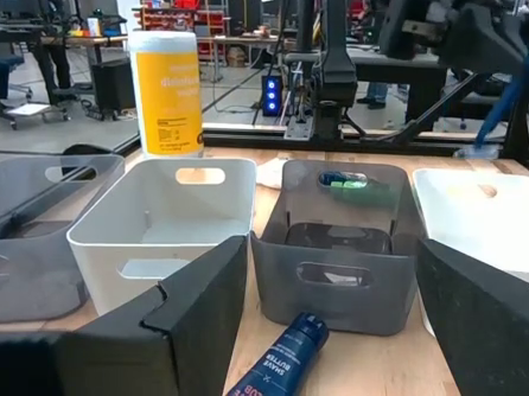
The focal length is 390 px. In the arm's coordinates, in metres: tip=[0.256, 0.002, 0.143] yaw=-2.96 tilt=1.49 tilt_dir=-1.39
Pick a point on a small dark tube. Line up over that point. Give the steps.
Small dark tube: pixel (279, 358)
Going straight down, the gripper lands: below the picture
Error right in the picture ≈ -0.019 m
Error up in the picture ≈ 0.100 m
Picture right, in the arm's axes = (cos(yaw), sin(yaw)) = (cos(-2.96), sin(-2.96)) = (-0.984, -0.181)
Picture up, in the arm's axes = (-sin(yaw), cos(yaw)) = (0.181, -0.984)
Move = error right × picture right + error up × picture up = -0.019 × (-0.984, -0.181) + 0.100 × (0.181, -0.984) = (0.037, -0.095) m
Target = tip + move = (0.256, 0.002) + (0.037, -0.095) = (0.293, -0.093) m
Distance to move = √(0.037² + (-0.095)²) = 0.102 m
Lined up to begin with (within 0.02 m)? 0.102 ≥ 0.02, so no
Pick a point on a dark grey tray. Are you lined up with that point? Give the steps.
Dark grey tray: pixel (329, 264)
Going straight down, the gripper lands: below the picture
Error right in the picture ≈ 0.016 m
Error up in the picture ≈ 0.150 m
Picture right, in the arm's axes = (cos(yaw), sin(yaw)) = (cos(-2.96), sin(-2.96)) = (-0.984, -0.181)
Picture up, in the arm's axes = (-sin(yaw), cos(yaw)) = (0.181, -0.984)
Move = error right × picture right + error up × picture up = 0.016 × (-0.984, -0.181) + 0.150 × (0.181, -0.984) = (0.011, -0.150) m
Target = tip + move = (0.256, 0.002) + (0.011, -0.150) = (0.267, -0.148) m
Distance to move = √(0.011² + (-0.150)²) = 0.150 m
Lined up (within 0.02 m)? 0.150 ≥ 0.02, so no
